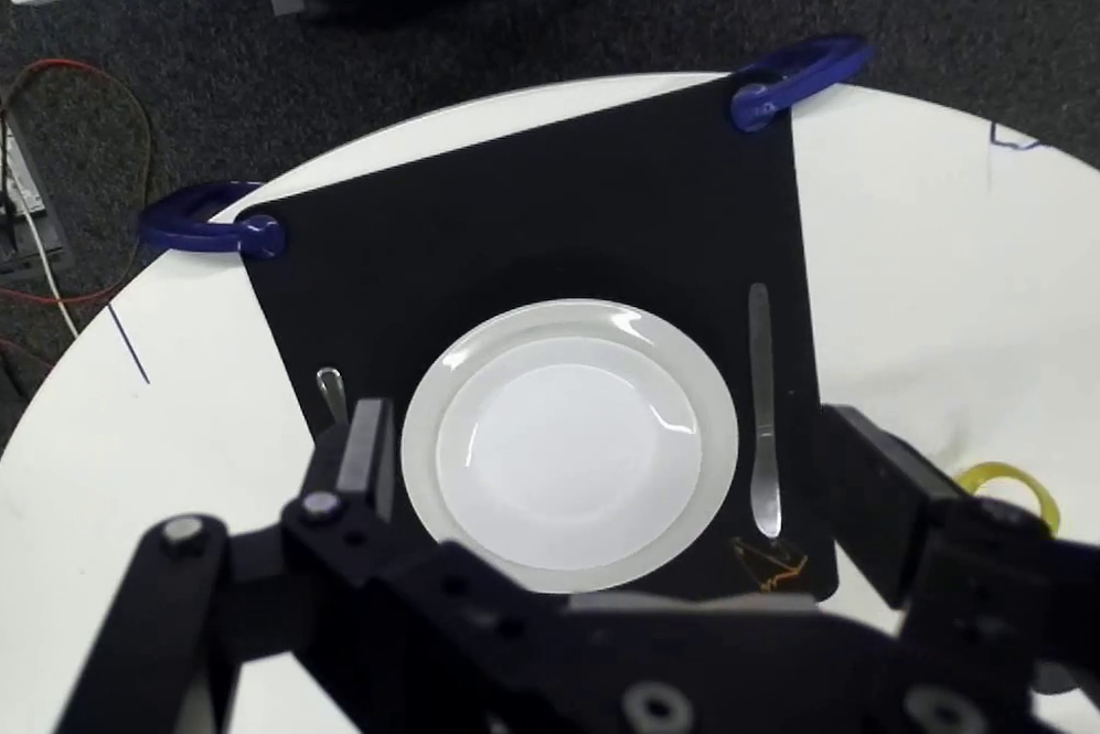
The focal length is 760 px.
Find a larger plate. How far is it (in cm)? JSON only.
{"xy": [419, 451], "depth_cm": 54.9}
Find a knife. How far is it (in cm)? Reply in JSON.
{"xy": [762, 413], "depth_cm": 55.5}
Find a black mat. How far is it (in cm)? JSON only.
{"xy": [524, 213], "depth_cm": 50.5}
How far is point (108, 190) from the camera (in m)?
1.302
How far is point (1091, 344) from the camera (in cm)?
53.2
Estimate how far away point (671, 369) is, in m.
0.517
